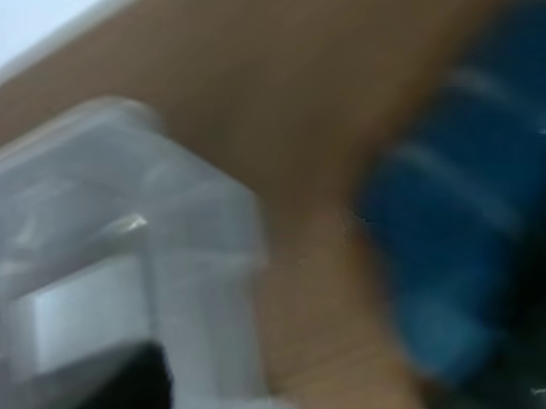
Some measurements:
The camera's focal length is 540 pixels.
How far is the spot at [369, 388] from where the picture was taken?
[A] 36.4 cm
[B] 25.0 cm
[C] 17.2 cm
[D] 11.8 cm
[A]
Can you tell how far the spot at [266, 338] is from the camera?
[A] 142.7 cm
[B] 265.7 cm
[C] 76.7 cm
[D] 41.2 cm
[D]
In this image, is the spot at [313, 211] over 17 cm away from the camera?
[A] No
[B] Yes
[B]
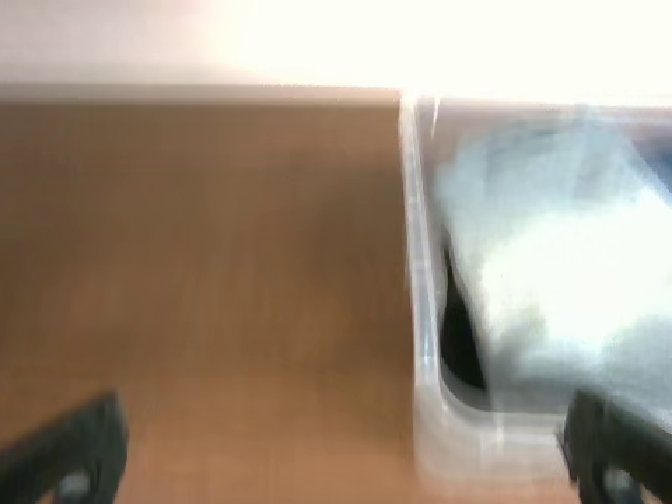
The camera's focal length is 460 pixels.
How far is the spot at [115, 221] from where the picture was taken?
[A] 10.9 cm
[B] 44.8 cm
[C] 5.4 cm
[D] 22.1 cm
[B]
Can you tell how far the spot at [80, 245] is from the camera?
[A] 42.7 cm
[B] 14.8 cm
[C] 25.1 cm
[A]
In this image, is the spot at [468, 24] over 130 cm away from the camera?
[A] Yes
[B] No
[B]
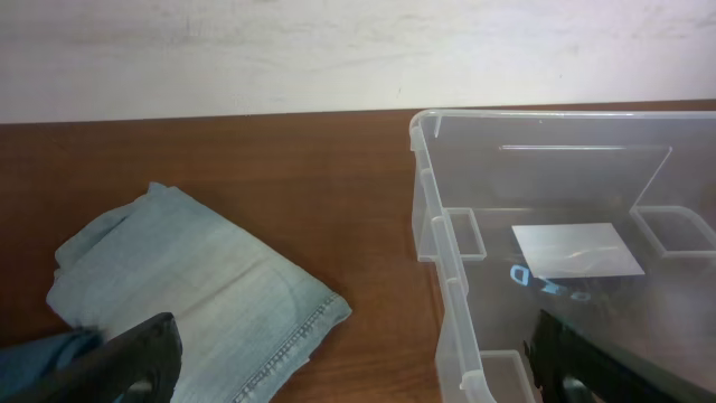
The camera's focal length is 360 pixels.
How far is the spot at [355, 223] from where the picture was taken?
[A] 93.5 cm
[B] 43.6 cm
[B]
Can you tell how far the spot at [586, 255] is from the camera?
[A] 76.6 cm
[B] 40.4 cm
[B]
In this image, is the spot at [549, 76] over 30 cm away from the camera?
[A] Yes
[B] No
[A]
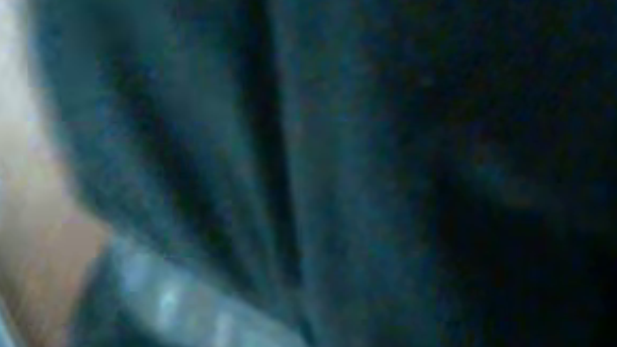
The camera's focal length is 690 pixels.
How far is the spot at [81, 11] from where the picture was taken?
[A] 16.7 cm
[B] 8.3 cm
[C] 33.6 cm
[A]
Can you tell how far the spot at [556, 37] is from the camera?
[A] 5.2 cm
[B] 8.4 cm
[B]
In this image, is the spot at [264, 220] over 30 cm away from the camera?
[A] Yes
[B] No
[B]
